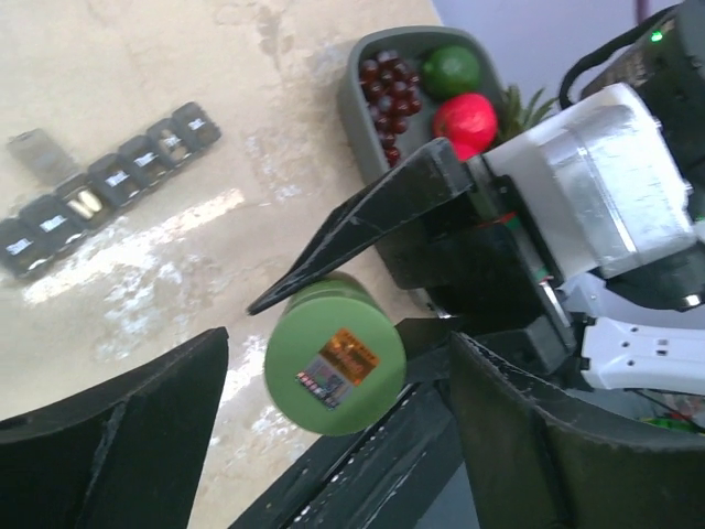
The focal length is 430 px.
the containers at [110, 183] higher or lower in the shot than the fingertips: higher
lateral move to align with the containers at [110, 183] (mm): left: 188
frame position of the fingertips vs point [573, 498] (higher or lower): higher
